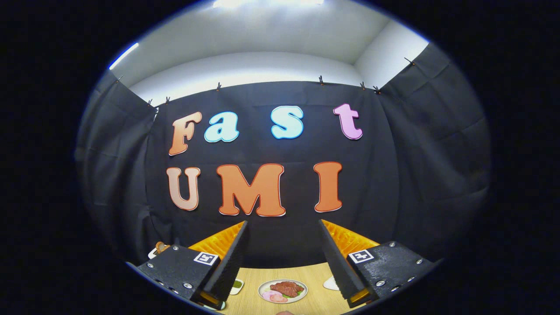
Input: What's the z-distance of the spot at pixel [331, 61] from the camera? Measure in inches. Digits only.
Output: 56.9
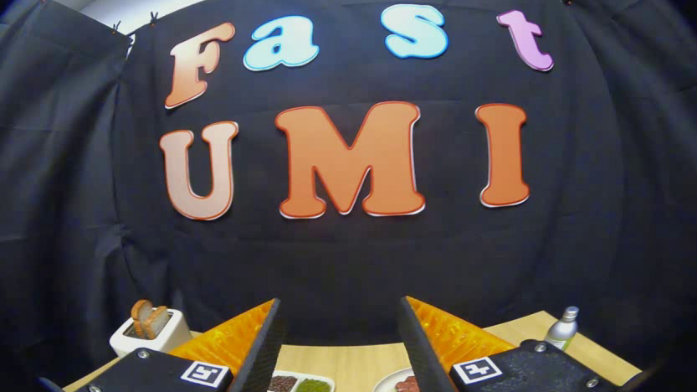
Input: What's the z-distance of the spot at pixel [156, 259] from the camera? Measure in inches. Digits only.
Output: 31.4
